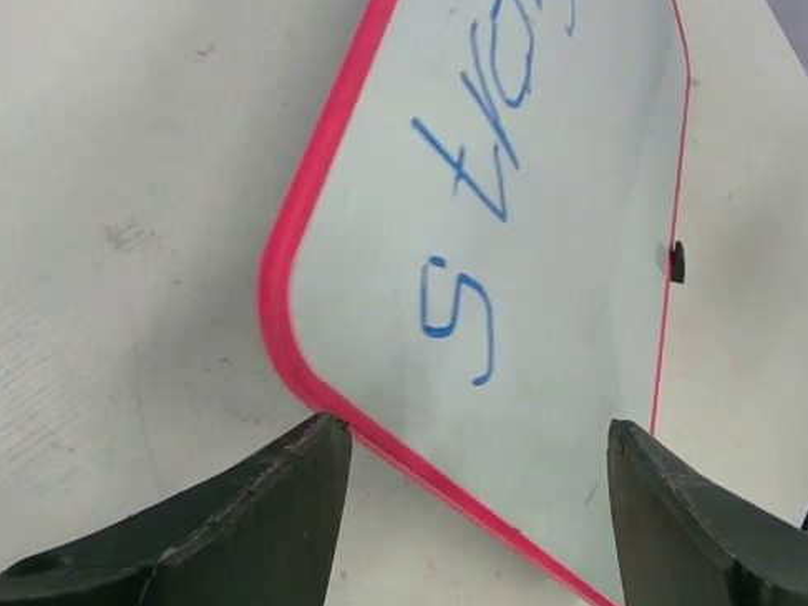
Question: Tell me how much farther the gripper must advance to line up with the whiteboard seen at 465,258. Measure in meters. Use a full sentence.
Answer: The fingertips would draw level with the whiteboard seen at 465,258 after a forward move of 0.08 meters.

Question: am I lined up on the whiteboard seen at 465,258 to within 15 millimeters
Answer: no

